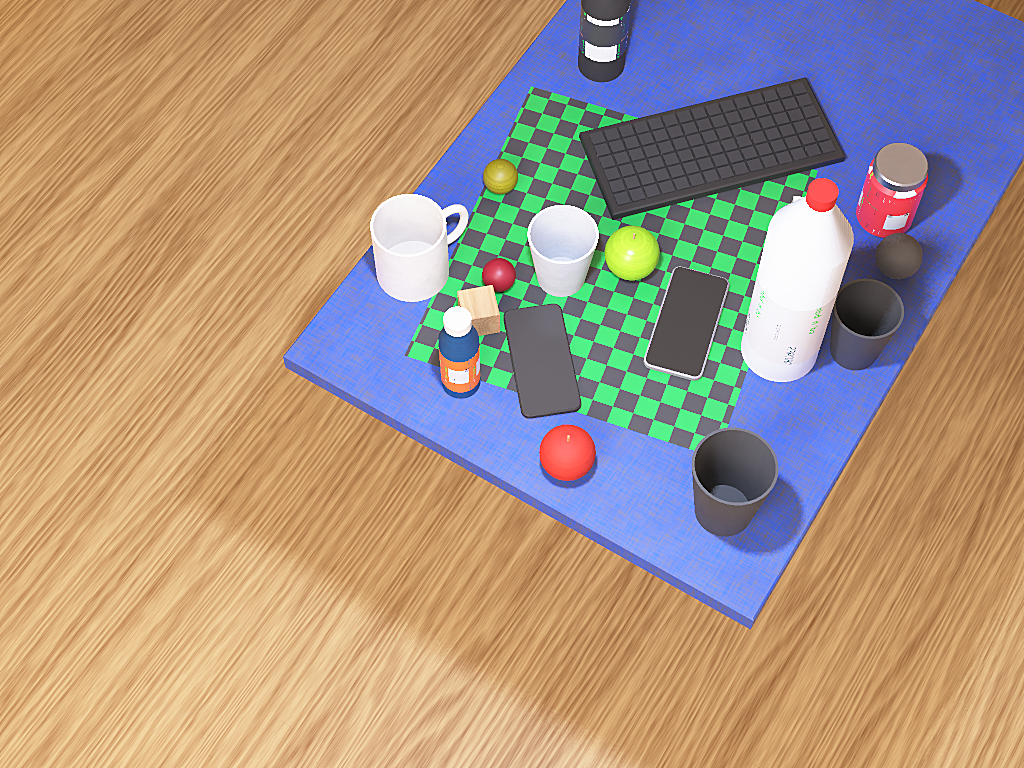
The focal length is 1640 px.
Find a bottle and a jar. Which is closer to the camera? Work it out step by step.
Bottle: at (797, 284), depth ≈ 169.9 cm
Jar: at (892, 189), depth ≈ 188.8 cm
Comparison: 169.9 < 188.8
Closer to the camera: bottle
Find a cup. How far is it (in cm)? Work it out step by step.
Location: (866, 318)
Edge pixels: (849, 369), (878, 281)
Span in pixels = √((878 − 849)² + (369 − 281)²) = 93 px
True span ≈ 10.6 cm
Depth = focal length × true span ÷ span in pixels = 1640 × 10.6 ÷ 93 = 186.9 cm
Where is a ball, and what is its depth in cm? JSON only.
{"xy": [499, 274], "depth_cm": 190.3}
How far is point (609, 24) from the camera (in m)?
1.993
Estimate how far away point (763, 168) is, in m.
2.005
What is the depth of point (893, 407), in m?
2.748
